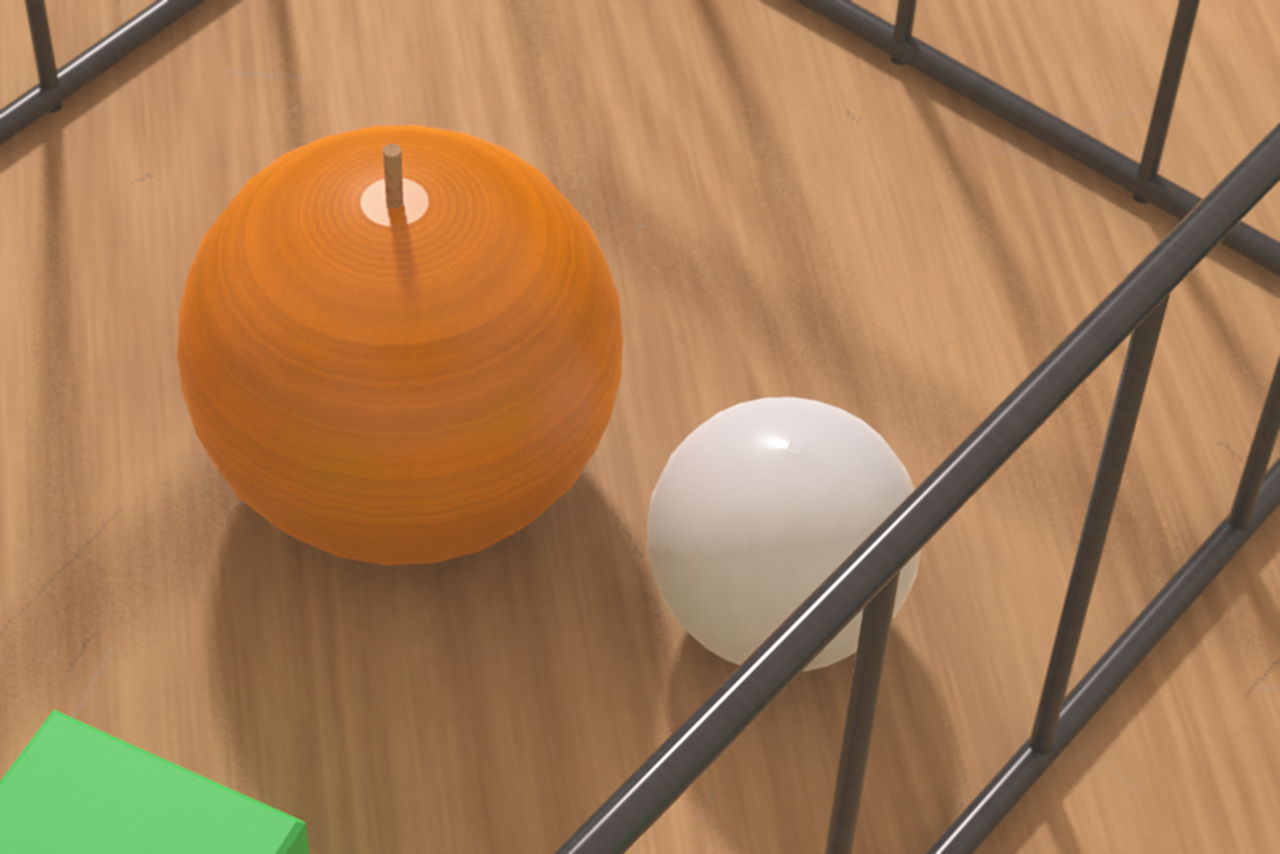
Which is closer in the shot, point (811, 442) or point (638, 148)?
point (811, 442)

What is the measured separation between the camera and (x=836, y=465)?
1.302 ft

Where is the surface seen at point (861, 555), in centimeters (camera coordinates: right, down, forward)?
(2.3, 1.4, 30.0)

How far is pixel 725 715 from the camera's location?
0.942ft

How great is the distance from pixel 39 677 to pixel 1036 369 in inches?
6.70

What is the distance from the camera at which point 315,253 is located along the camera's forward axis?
39.3cm

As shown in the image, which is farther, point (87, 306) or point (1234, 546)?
point (87, 306)

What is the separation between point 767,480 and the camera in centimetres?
39.5

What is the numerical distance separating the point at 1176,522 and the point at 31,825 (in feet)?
0.604

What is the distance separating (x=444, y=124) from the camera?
0.492 m

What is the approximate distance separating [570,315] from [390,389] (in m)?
0.029

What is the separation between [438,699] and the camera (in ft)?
1.367

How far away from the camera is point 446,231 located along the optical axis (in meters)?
0.395

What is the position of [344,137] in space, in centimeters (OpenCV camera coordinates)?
(-4.3, -4.2, 41.1)

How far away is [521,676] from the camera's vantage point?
42.0 centimetres

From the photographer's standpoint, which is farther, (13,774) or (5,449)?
(5,449)

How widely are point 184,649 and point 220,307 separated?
5.5 centimetres
